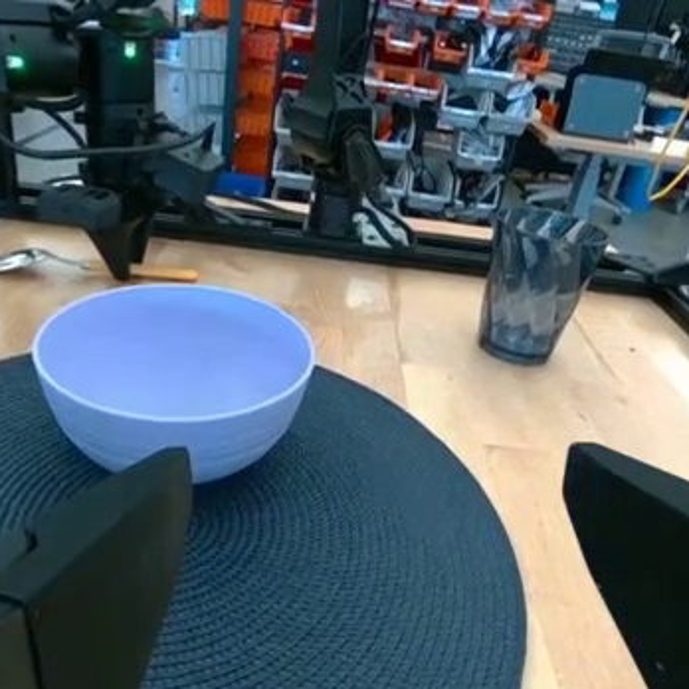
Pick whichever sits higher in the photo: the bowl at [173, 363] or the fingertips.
the bowl at [173, 363]
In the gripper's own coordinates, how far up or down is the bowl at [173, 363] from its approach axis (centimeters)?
down: 9.1 cm
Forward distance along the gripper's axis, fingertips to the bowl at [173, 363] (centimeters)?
about 28.9 cm
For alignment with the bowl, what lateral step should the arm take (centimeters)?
left: 10.1 cm
